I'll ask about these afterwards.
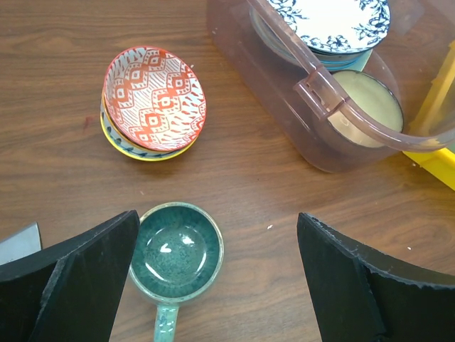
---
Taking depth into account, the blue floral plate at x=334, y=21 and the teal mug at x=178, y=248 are 406 millimetres apart.
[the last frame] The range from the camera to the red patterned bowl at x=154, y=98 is 349 millimetres.
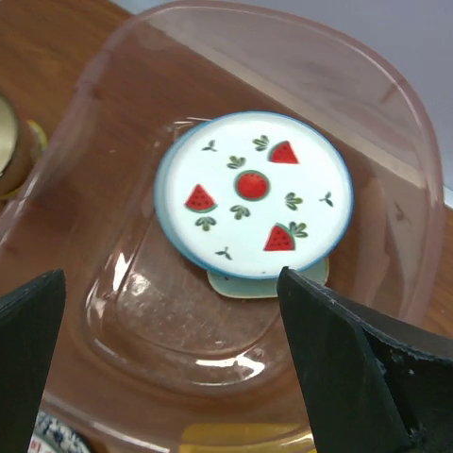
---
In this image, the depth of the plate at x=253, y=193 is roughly 423 millimetres.
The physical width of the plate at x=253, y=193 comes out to 218 millimetres.
